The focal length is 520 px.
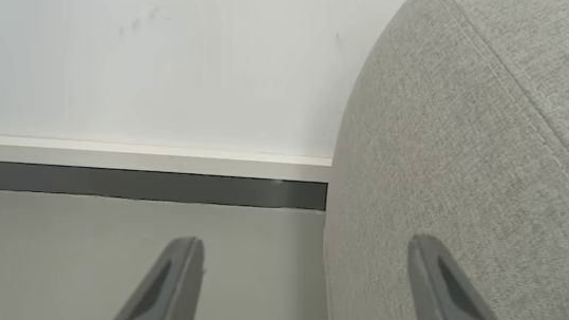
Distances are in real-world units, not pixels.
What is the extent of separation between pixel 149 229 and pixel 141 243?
0.020 m

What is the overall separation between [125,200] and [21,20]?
19.4cm

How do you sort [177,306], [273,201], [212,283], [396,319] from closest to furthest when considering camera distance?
[177,306] → [396,319] → [212,283] → [273,201]

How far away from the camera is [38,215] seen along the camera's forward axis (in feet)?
1.795

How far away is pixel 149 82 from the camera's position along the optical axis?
0.523 meters

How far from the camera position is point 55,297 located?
18.38 inches

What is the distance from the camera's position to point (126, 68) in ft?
1.690

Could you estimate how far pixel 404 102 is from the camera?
24.9 cm

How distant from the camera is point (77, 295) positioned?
1.546ft

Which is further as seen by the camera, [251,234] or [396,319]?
[251,234]

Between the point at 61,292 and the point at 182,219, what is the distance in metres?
0.139

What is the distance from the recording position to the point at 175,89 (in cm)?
52.5

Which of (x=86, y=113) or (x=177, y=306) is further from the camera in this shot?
(x=86, y=113)

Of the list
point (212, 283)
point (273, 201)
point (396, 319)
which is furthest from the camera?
point (273, 201)

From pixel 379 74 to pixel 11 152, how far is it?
42.0 centimetres

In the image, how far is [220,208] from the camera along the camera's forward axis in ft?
1.889

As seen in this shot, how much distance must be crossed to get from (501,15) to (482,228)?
0.105 metres

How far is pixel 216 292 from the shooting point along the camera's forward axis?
0.486m

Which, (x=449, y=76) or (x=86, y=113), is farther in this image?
(x=86, y=113)

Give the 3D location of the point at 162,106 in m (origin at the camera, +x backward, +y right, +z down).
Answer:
(-0.535, -0.119, -0.052)

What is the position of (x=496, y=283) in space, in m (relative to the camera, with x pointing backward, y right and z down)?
(-0.145, 0.063, 0.036)

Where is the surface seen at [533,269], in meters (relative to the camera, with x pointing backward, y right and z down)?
(-0.136, 0.069, 0.030)

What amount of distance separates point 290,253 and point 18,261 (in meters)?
0.260
